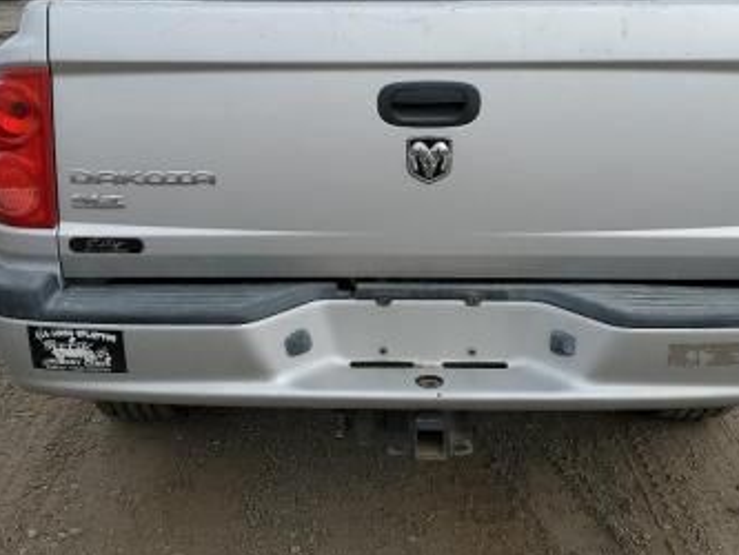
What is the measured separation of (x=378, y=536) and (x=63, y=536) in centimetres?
94

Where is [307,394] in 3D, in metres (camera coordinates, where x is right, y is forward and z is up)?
(-0.15, 2.75, -0.28)

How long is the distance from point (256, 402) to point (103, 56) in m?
0.91

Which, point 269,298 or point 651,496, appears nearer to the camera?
point 269,298

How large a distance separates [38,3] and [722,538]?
244 cm

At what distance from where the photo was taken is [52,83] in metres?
2.65

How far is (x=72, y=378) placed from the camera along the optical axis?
111 inches

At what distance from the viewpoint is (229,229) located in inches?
108

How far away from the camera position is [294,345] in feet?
9.04

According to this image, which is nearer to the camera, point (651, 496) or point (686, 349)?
point (686, 349)

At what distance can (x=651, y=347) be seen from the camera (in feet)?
8.71

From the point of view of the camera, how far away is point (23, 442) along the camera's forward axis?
156 inches

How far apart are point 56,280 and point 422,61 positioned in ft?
3.49

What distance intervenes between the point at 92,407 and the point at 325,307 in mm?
1755

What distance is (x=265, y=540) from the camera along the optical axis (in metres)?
3.36

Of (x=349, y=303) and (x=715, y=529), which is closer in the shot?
(x=349, y=303)

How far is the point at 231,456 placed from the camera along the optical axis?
3.85m

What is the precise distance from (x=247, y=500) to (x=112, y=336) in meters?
1.04

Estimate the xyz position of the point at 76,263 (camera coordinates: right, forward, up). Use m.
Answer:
(-0.73, 2.79, 0.04)

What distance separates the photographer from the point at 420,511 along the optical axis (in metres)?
3.52

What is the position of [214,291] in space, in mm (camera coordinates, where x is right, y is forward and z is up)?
(-385, 2776, -35)
